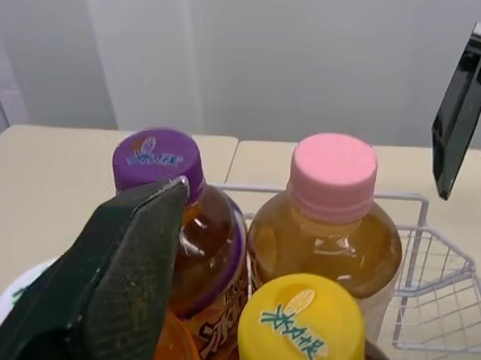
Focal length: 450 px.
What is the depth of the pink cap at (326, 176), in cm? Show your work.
True size ≈ 2.9 cm
Endpoints: (291, 171), (373, 185)
Apparent size = √((373 - 291)² + (185 - 171)²) = 83 px
Depth = focal length · true size / apparent size = 450 · 2.9 / 83 = 15.7 cm
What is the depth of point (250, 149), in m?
0.655
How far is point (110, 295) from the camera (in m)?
0.062
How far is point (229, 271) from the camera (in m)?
0.161
